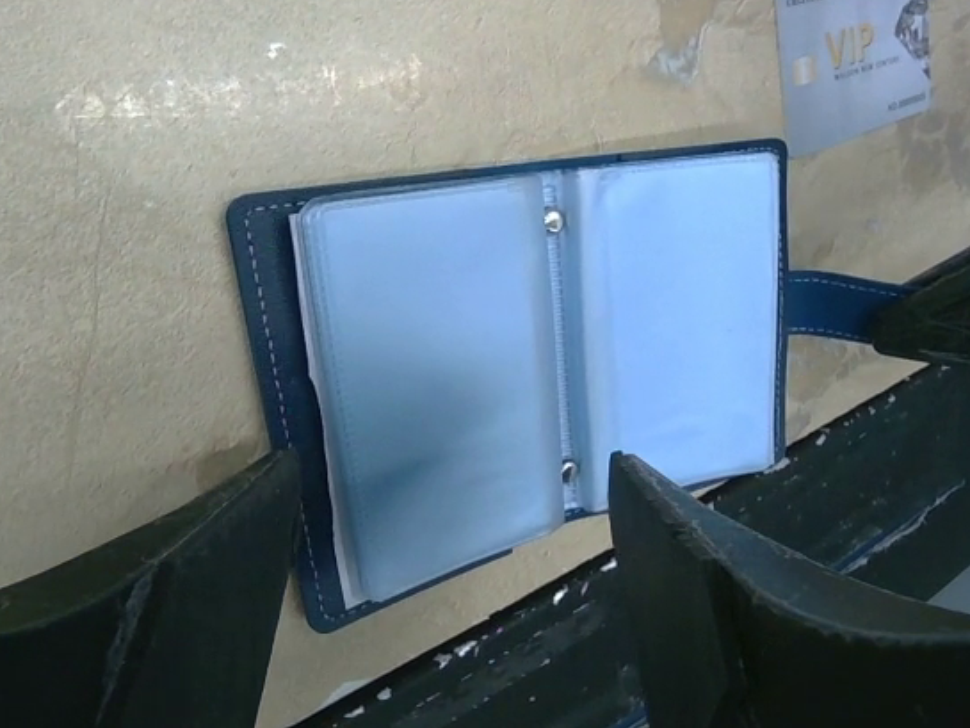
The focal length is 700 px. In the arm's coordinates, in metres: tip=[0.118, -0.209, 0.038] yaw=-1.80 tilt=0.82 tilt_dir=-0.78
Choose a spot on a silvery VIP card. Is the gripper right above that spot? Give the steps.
Silvery VIP card: at (853, 27)
Spot straight below the gripper: (409, 440)
Gap right in the picture ~ 0.167 m
Gap up in the picture ~ 0.120 m
Picture right, in the arm's axes = (cos(yaw), sin(yaw)) = (cos(-1.80), sin(-1.80)) = (-0.227, -0.974)
Picture up, in the arm's axes = (-sin(yaw), cos(yaw)) = (0.974, -0.227)
Move = gap right * picture right + gap up * picture up = 0.167 * (-0.227, -0.974) + 0.120 * (0.974, -0.227) = (0.079, -0.190) m
Goal = tip + move = (0.118, -0.209) + (0.079, -0.190) = (0.197, -0.399) m
Length of the move = sqrt(0.079**2 + (-0.190)**2) = 0.206 m
Lined up (within 0.02 m)? 0.206 >= 0.02, so no
